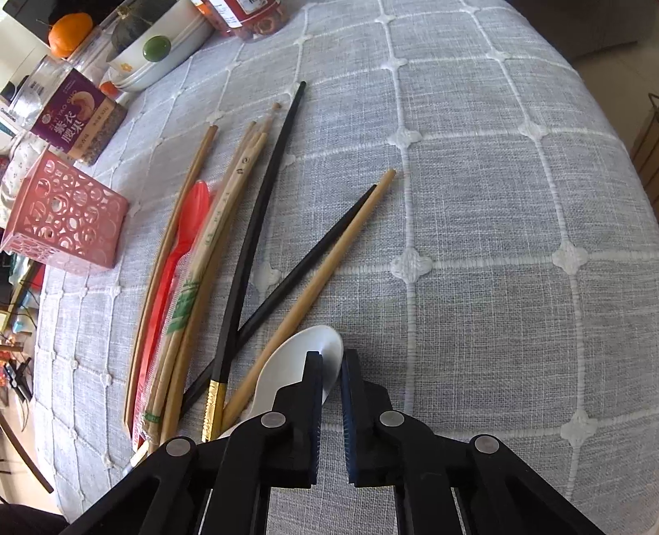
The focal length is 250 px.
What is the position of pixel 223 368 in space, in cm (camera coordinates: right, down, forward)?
(-5.1, 4.3, 13.4)

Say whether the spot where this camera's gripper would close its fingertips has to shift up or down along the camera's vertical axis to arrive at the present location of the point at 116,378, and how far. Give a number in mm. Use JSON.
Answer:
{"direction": "down", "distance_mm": 39}

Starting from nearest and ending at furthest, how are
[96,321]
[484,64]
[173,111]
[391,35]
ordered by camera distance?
[484,64], [391,35], [96,321], [173,111]

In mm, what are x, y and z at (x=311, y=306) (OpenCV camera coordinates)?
(-9, 14, 137)

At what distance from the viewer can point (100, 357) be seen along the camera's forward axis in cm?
18.9

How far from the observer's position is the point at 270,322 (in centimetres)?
14.3

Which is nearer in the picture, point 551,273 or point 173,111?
point 551,273

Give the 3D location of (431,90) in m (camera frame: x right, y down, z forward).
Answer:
(0.060, -0.110, 0.147)

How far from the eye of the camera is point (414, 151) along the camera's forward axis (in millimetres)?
140

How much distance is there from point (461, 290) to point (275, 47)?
256 millimetres

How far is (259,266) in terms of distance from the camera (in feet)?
0.504

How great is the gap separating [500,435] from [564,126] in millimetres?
157

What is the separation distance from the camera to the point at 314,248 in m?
0.143

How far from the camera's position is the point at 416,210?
0.434ft

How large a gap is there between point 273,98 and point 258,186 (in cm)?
8.0

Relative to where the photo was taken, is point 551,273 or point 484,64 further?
point 484,64

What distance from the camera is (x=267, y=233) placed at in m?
0.158

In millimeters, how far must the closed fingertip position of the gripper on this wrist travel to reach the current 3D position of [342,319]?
18

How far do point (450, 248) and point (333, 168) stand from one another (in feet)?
0.247

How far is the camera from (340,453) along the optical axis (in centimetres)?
11.3

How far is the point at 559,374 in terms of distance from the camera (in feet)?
0.296

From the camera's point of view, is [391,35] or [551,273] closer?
[551,273]

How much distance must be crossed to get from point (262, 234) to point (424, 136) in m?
0.101

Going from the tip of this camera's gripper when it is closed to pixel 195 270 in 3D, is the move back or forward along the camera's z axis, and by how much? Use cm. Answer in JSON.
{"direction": "forward", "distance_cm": 2.1}

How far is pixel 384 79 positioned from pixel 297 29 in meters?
0.137

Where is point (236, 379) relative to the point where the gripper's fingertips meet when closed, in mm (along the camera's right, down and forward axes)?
(-48, 15, 11)

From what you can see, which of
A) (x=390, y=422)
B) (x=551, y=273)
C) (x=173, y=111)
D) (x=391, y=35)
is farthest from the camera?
(x=173, y=111)
